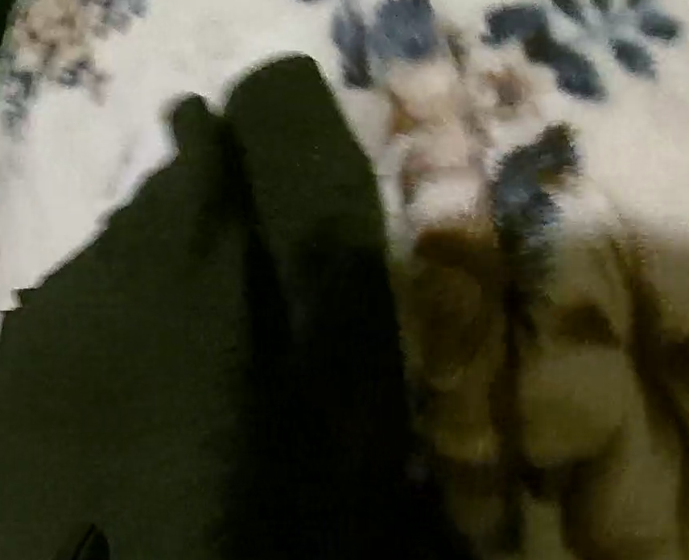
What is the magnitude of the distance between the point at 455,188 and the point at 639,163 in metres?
0.042

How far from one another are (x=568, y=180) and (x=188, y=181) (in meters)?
0.109

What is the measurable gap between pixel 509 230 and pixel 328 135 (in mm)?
54

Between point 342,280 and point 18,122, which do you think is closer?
point 342,280

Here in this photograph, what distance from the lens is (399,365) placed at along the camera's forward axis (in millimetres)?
116

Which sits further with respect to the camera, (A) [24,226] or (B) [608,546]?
(A) [24,226]

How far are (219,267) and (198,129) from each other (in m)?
0.049

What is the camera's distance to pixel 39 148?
260mm

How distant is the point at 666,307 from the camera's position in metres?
0.082

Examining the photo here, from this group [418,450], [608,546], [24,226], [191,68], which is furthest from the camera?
[24,226]

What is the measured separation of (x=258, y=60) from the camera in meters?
0.151

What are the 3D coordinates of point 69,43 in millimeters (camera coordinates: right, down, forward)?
(-153, -156, 245)

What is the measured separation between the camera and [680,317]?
8.0cm

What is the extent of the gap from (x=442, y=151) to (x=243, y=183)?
6.0cm

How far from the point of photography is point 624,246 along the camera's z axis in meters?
0.088

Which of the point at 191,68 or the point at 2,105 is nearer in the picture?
the point at 191,68

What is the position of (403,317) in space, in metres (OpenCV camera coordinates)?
(0.014, 0.008, 0.113)

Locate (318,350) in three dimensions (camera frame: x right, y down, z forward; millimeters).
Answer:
(-6, 17, 120)

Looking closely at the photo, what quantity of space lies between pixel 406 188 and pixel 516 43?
0.150 ft

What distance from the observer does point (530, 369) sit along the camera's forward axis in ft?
0.318

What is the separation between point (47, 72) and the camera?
0.854 feet

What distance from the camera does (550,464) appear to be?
0.302ft

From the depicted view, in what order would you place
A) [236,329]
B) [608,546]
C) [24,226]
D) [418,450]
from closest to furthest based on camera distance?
[608,546] → [418,450] → [236,329] → [24,226]
